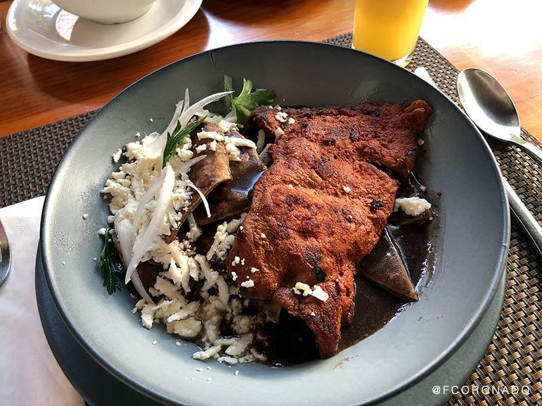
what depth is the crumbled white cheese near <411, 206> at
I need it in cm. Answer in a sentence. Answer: The crumbled white cheese near <411, 206> sits about 37cm away.
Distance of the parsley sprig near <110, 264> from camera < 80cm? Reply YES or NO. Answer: YES
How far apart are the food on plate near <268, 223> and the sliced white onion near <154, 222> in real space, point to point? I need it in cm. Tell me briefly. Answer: Around 6cm.
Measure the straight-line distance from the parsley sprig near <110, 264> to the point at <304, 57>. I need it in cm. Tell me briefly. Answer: Roughly 19cm in a straight line.
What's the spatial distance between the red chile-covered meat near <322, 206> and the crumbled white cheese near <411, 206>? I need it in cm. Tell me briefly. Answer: Somewhere around 5cm.
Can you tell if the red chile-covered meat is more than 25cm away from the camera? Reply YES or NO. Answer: YES
